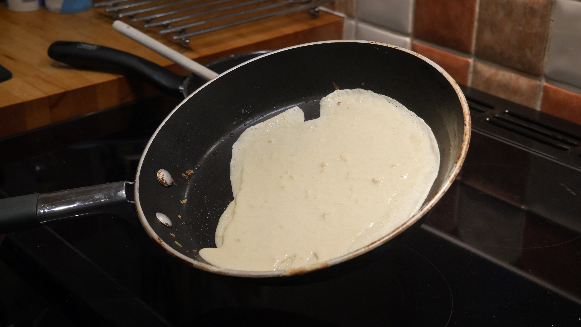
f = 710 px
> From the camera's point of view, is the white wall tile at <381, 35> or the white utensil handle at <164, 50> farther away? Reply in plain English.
The white wall tile is further.
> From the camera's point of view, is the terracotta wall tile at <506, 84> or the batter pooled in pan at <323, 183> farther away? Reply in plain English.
The terracotta wall tile is further.
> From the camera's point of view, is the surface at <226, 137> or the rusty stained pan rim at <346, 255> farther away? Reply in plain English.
The surface at <226, 137> is further.
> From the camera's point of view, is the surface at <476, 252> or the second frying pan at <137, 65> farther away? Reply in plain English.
The second frying pan at <137, 65> is further.
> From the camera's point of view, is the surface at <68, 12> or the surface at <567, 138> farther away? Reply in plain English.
The surface at <68, 12> is further.
